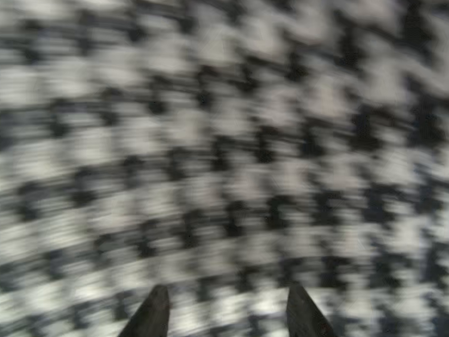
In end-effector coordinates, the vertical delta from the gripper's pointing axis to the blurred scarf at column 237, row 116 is 4.9 centimeters up.
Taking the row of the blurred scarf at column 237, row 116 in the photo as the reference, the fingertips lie below it.
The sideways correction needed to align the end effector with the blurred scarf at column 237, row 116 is 0.1 centimeters left.
